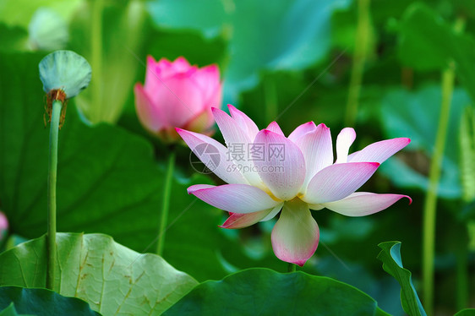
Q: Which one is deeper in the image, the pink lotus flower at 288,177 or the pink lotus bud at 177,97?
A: The pink lotus bud lies farther out.
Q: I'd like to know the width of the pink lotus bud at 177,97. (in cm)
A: 10.5 cm or so.
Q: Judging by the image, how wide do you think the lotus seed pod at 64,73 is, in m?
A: About 0.048 m across.
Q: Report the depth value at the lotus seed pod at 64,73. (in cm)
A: Approximately 73.3 cm.
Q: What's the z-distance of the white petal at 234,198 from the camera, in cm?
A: Close to 71.0 cm.
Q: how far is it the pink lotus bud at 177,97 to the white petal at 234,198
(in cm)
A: My estimate is 39.8 cm.
